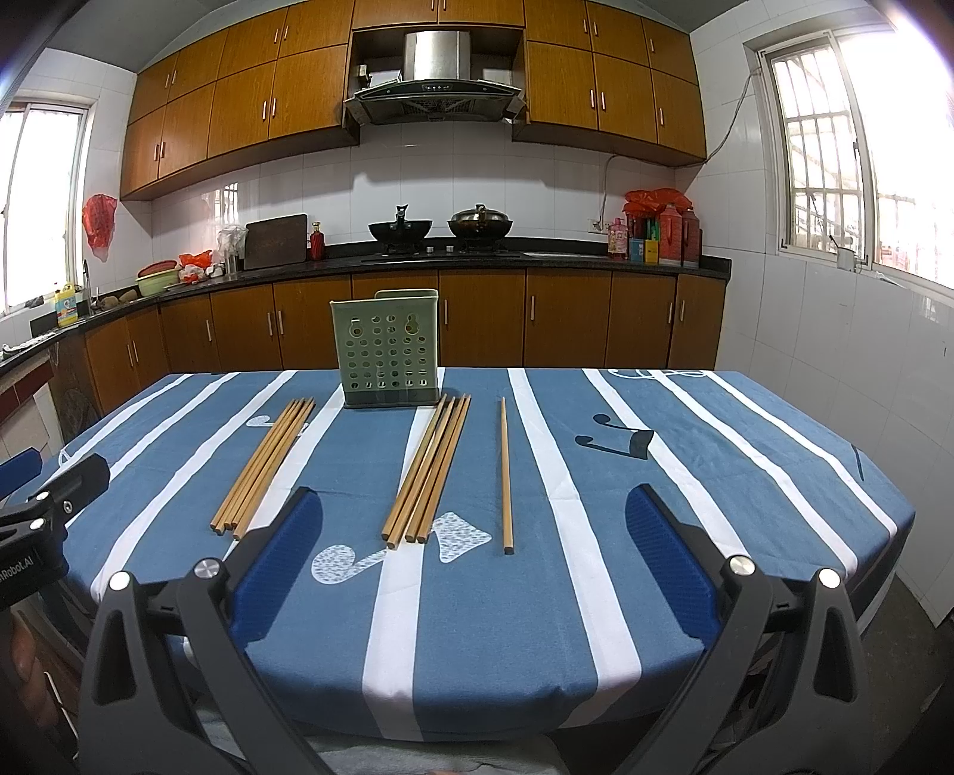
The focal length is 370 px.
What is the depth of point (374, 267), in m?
1.481
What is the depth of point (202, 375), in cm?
58.7
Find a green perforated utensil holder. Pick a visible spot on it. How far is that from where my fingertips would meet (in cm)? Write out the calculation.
Where the fingertips would meet: at (478, 489), depth ≈ 12.9 cm
Green perforated utensil holder: at (386, 337), depth ≈ 44.4 cm
Forward = object depth − fingertip depth = 44.4 − 12.9 = 31.5 cm
Right of the fingertips ≈ -11.2 cm
Down from the fingertips ≈ -10.0 cm
Distance = √(forward² + right² + down²) = √(31.5² + (-11.2)² + (-10.0)²) = 34.9 cm
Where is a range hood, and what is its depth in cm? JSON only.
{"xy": [435, 87], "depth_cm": 128.5}
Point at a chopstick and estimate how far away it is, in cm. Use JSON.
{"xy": [505, 448], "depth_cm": 38.2}
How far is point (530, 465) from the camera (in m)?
0.358
